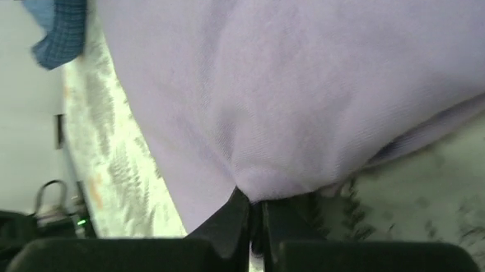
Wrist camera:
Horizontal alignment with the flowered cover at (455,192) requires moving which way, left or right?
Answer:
right
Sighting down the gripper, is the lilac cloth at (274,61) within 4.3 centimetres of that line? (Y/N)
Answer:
N
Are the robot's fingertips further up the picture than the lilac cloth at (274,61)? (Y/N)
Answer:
N
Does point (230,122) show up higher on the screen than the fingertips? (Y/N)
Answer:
Y
